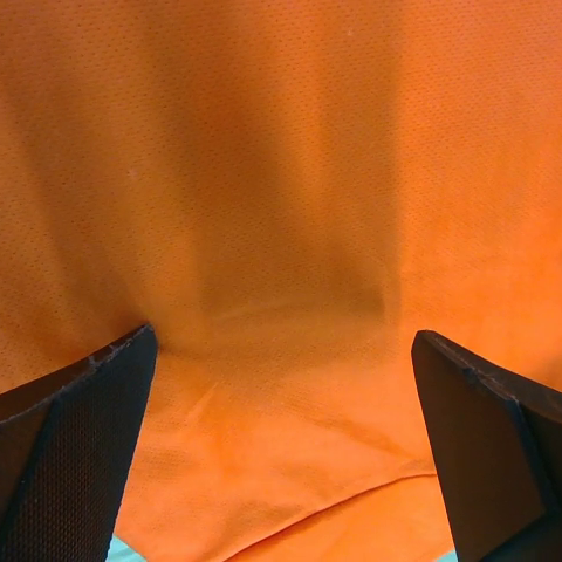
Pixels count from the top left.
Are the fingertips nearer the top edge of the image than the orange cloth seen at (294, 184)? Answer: No.
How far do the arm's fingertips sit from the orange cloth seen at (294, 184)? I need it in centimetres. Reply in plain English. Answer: The orange cloth lies roughly 4.9 centimeters from the fingertips.
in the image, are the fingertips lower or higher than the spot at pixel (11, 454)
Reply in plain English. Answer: The fingertips are higher in the image.
